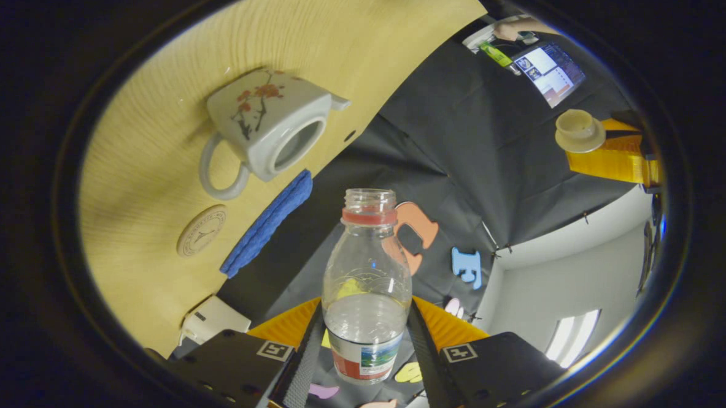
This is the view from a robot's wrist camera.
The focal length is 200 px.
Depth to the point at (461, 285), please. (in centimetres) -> 103.0 cm
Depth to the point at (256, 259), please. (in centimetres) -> 58.0 cm
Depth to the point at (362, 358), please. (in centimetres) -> 9.7 cm
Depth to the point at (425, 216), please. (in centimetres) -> 100.7 cm
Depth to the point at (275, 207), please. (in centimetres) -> 43.8 cm
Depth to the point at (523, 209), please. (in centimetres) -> 101.0 cm
